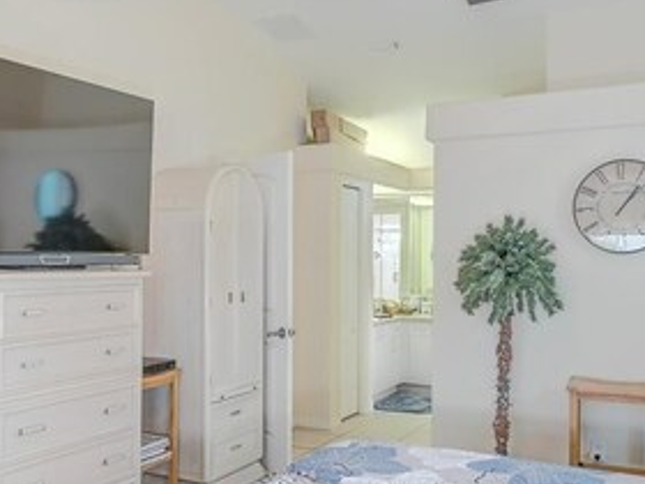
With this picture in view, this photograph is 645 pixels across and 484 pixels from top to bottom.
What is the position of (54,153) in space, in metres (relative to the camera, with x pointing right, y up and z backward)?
(-1.18, 0.39, -3.16)

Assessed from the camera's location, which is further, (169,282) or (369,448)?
(169,282)

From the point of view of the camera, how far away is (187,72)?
4.48m

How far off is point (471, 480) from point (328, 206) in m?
3.46

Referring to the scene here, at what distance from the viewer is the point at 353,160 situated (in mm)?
5663

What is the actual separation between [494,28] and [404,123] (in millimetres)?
1615

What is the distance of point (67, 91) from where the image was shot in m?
3.23

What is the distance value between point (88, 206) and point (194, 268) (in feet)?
2.56

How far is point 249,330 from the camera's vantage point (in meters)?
4.20

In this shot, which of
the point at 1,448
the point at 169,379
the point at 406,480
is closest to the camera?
the point at 406,480

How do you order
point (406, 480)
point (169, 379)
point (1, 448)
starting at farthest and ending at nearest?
1. point (169, 379)
2. point (1, 448)
3. point (406, 480)

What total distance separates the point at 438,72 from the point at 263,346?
2.49m

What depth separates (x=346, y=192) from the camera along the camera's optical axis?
5.72m

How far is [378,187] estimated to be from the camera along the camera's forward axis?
6.71 metres

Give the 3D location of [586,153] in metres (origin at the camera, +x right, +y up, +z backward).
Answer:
(1.51, 0.51, -4.15)

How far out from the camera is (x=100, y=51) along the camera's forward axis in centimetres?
384

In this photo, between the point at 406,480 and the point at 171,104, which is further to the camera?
the point at 171,104

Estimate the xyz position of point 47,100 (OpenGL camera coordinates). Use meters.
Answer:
(-1.20, 0.62, -3.13)

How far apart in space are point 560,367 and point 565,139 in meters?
1.32

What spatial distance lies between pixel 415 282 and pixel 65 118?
5.10 m

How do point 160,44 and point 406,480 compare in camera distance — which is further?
point 160,44

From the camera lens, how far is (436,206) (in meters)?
4.55

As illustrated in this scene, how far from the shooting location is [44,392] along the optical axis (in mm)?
2859
